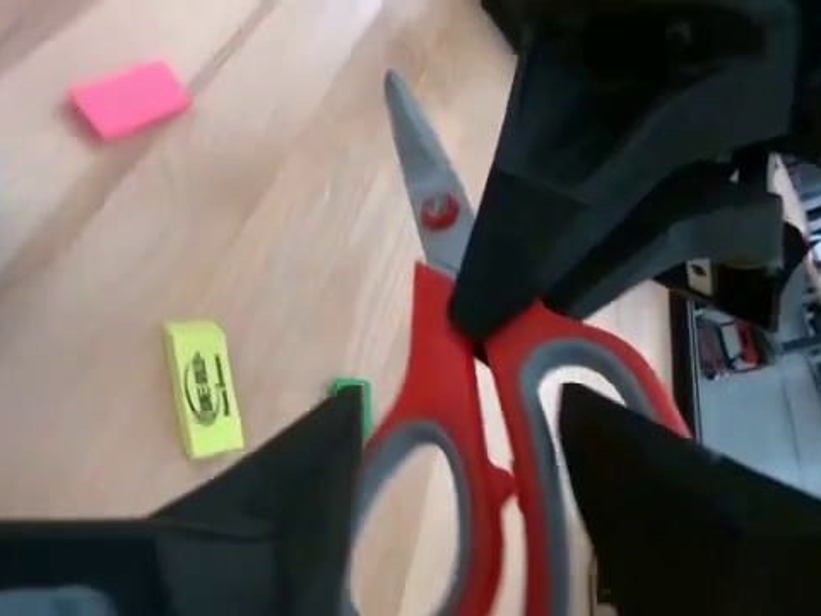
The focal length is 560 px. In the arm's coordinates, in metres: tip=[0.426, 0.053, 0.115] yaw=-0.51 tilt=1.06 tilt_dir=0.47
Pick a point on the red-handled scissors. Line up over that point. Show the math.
Red-handled scissors: at (548, 341)
Going straight down, the gripper lands at: (451, 407)
Offset right in the image ~ 0.011 m
Offset up in the image ~ 0.013 m
Image right, in the arm's axes = (cos(yaw), sin(yaw)) = (cos(-0.51), sin(-0.51)) = (0.873, -0.488)
Image up, in the arm's axes = (-sin(yaw), cos(yaw)) = (0.488, 0.873)
Move = offset right * image right + offset up * image up = 0.011 * (0.873, -0.488) + 0.013 * (0.488, 0.873) = (0.016, 0.006) m
Target = tip + move = (0.426, 0.053) + (0.016, 0.006) = (0.442, 0.059) m
Distance to move = sqrt(0.016**2 + 0.006**2) = 0.017 m
Lined up before the move (within 0.02 m)? 0.017 < 0.02, so yes
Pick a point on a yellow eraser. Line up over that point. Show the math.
Yellow eraser: at (209, 420)
Going straight down, the gripper lands at: (451, 407)
Offset right in the image ~ 0.003 m
Offset up in the image ~ 0.019 m (measured in the arm's xy plane; from this camera angle, the point appears below the landing spot)
Image right, in the arm's axes = (cos(yaw), sin(yaw)) = (cos(-0.51), sin(-0.51)) = (0.873, -0.488)
Image up, in the arm's axes = (-sin(yaw), cos(yaw)) = (0.488, 0.873)
Move = offset right * image right + offset up * image up = 0.003 * (0.873, -0.488) + 0.019 * (0.488, 0.873) = (0.012, 0.015) m
Target = tip + move = (0.426, 0.053) + (0.012, 0.015) = (0.438, 0.068) m
Distance to move = sqrt(0.012**2 + 0.015**2) = 0.019 m
Lined up before the move (within 0.02 m)? 0.019 < 0.02, so yes
